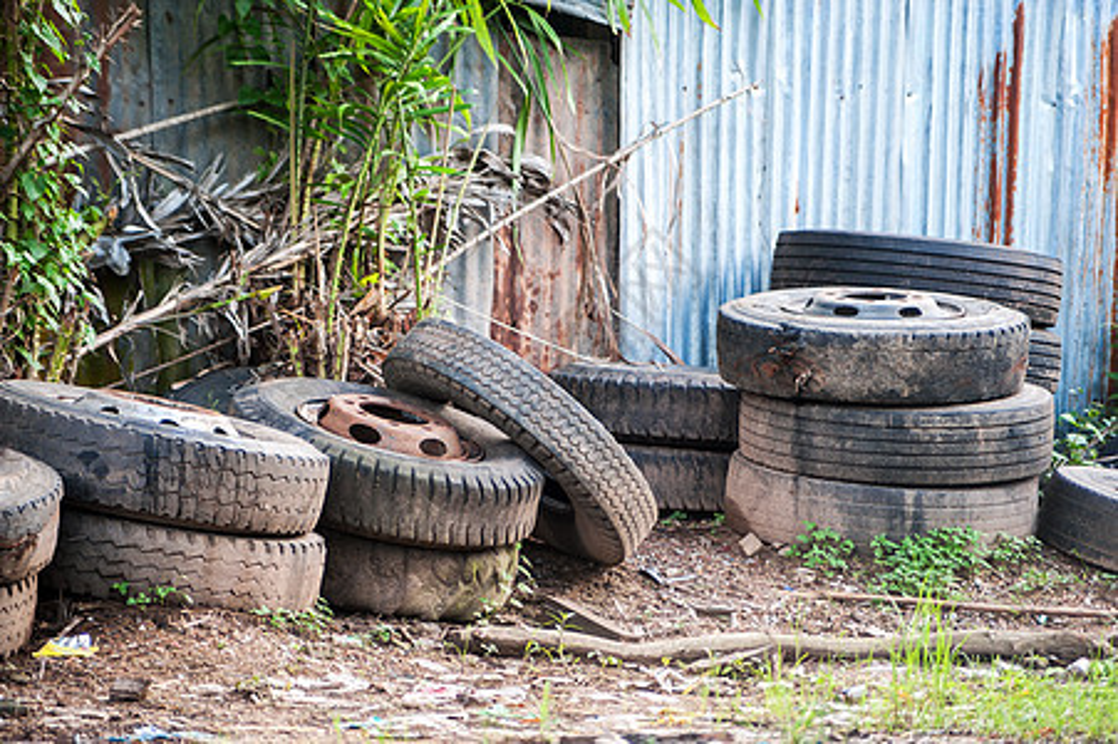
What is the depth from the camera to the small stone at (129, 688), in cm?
570.7
